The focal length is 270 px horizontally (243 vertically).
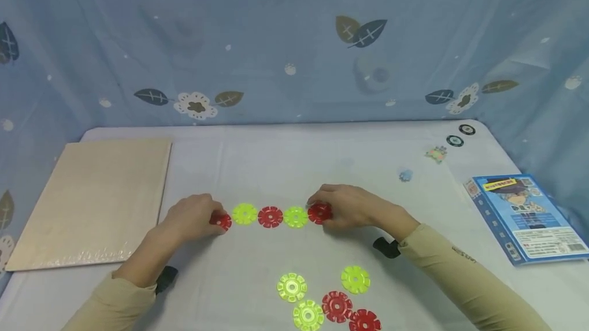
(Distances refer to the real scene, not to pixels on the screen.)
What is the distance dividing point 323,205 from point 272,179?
0.403 feet

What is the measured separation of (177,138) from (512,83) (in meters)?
0.777

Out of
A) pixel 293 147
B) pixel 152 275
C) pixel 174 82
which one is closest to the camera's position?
pixel 152 275

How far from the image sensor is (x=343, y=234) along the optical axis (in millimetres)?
495

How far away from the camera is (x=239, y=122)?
0.639 meters

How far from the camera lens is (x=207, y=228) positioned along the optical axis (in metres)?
0.424

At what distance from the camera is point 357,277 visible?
17.94 inches

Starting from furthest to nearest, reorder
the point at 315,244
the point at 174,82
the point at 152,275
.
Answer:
the point at 174,82
the point at 315,244
the point at 152,275

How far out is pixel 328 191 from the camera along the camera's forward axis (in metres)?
0.472

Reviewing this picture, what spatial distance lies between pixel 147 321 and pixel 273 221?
0.259 metres

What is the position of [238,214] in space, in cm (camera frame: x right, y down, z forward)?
(-10.9, 10.4, 51.3)

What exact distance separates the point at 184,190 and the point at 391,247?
16.04 inches

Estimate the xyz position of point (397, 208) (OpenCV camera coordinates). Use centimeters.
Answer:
(16.1, 7.5, 42.7)

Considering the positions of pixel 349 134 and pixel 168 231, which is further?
pixel 349 134

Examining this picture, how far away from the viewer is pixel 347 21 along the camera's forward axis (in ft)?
1.488

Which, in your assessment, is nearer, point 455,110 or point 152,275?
point 152,275

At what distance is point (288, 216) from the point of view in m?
0.519

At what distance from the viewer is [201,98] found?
57.2 cm

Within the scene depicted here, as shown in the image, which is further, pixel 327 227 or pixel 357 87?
pixel 357 87

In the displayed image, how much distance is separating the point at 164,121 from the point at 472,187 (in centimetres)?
70.4

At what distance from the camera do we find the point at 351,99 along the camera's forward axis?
1.961 feet

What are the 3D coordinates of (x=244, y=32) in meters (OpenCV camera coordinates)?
(-0.084, -0.249, 0.455)

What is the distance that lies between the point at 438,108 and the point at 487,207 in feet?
0.911
